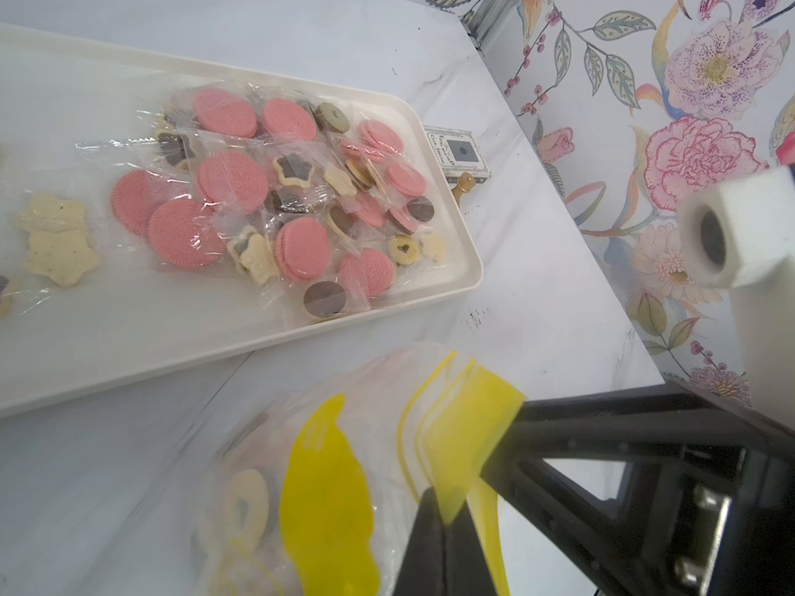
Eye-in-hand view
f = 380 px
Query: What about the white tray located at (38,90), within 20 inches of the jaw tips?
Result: Yep.
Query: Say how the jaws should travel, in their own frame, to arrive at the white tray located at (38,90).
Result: Left by 10.2 inches / up by 3.6 inches / forward by 8.2 inches.
